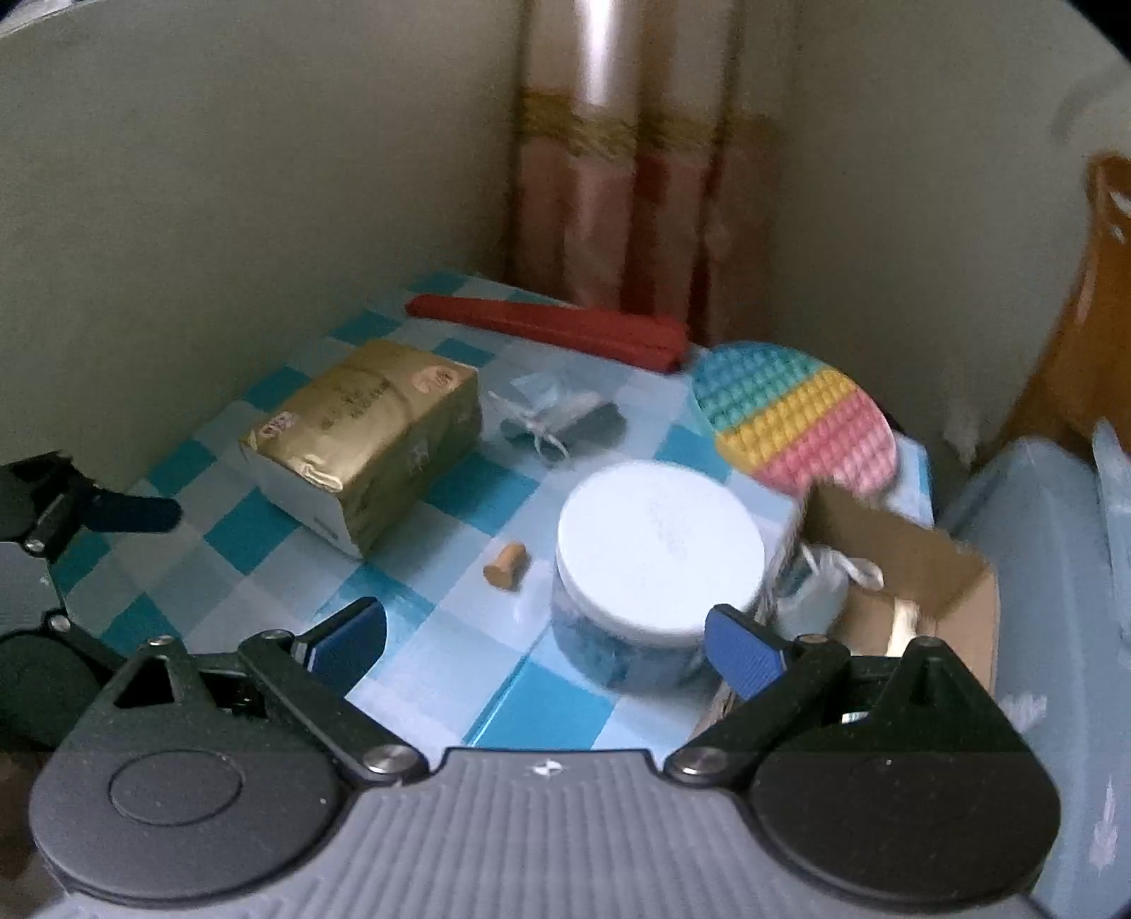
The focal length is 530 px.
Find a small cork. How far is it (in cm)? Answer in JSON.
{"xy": [502, 566], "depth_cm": 28.9}
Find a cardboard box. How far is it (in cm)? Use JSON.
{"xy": [910, 566], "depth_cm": 26.0}
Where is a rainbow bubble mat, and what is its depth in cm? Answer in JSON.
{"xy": [792, 417], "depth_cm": 40.9}
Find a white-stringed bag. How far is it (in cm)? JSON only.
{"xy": [819, 585], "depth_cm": 23.6}
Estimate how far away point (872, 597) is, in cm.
28.7
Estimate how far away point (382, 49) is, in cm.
34.0
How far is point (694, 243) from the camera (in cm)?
61.4
